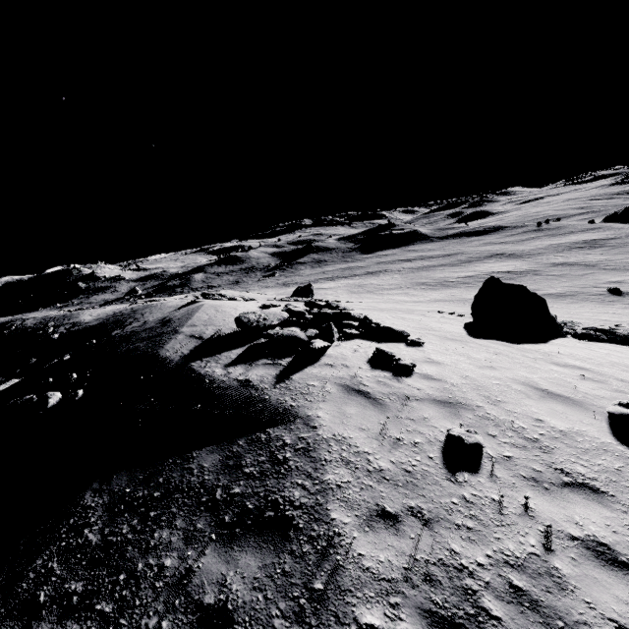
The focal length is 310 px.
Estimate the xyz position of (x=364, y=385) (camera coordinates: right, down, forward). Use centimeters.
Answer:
(106, 153, 674)

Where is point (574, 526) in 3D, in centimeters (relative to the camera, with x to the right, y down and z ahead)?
(308, 251, 372)

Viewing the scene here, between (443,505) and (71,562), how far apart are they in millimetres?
4729

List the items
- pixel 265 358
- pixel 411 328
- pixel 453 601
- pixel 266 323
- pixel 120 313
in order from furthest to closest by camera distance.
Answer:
pixel 120 313 → pixel 411 328 → pixel 266 323 → pixel 265 358 → pixel 453 601

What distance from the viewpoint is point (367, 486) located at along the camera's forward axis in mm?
4156

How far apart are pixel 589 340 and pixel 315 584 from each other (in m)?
15.7

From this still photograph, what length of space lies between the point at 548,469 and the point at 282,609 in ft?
13.5

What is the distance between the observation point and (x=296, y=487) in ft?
14.0

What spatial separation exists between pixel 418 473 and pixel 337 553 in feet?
5.32

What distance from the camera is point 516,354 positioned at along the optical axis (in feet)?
31.1

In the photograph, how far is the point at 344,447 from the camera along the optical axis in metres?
4.84

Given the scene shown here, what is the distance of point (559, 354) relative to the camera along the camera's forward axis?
32.4 feet

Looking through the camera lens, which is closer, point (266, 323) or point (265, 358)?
point (265, 358)

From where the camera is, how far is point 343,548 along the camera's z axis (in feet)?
11.1

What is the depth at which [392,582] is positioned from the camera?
10.2 ft

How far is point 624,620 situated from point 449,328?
35.8ft

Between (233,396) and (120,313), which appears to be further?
(120,313)

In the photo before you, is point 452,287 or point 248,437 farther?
point 452,287

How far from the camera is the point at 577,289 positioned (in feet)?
121

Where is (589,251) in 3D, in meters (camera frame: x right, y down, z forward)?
(51.78, -11.95, 59.28)

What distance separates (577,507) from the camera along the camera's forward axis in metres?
3.98

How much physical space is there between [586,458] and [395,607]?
13.2 feet

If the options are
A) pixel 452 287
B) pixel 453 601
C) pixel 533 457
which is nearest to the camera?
pixel 453 601
